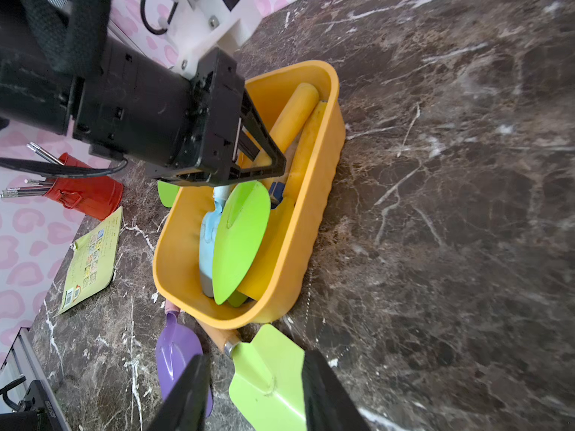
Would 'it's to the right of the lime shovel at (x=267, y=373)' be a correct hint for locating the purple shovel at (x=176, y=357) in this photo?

no

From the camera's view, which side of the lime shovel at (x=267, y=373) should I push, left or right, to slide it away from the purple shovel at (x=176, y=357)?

left

